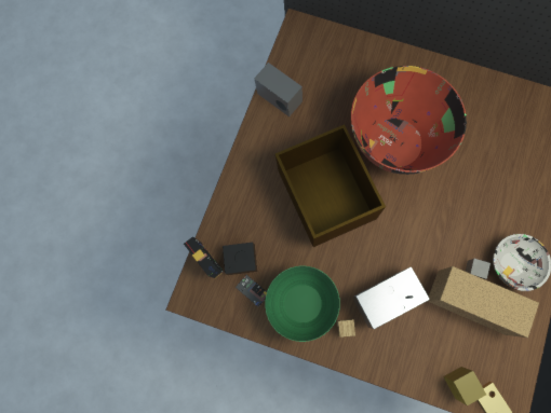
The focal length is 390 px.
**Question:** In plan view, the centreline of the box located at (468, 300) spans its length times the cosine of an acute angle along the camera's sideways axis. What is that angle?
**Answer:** 25°

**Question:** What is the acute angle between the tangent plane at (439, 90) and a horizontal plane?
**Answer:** 74°

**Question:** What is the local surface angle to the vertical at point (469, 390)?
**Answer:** 90°

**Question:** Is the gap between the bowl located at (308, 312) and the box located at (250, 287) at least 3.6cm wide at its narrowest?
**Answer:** No

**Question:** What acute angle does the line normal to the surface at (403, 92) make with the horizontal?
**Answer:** 25°

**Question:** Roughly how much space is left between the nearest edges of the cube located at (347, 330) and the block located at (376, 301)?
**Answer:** 2.2cm

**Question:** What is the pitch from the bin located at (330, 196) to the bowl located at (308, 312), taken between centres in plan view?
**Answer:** 24.1cm

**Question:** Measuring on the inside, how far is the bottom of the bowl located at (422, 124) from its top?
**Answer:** 11.8cm

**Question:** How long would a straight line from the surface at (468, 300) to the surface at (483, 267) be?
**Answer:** 10.1cm

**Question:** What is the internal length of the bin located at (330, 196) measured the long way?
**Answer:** 17.5cm

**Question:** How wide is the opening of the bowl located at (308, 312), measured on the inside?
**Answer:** 14.1cm

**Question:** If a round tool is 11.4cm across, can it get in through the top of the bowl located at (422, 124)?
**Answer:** Yes

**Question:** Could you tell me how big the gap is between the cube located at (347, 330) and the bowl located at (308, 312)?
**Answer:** 1.7cm

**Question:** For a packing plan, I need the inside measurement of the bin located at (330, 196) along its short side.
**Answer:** 14.0cm

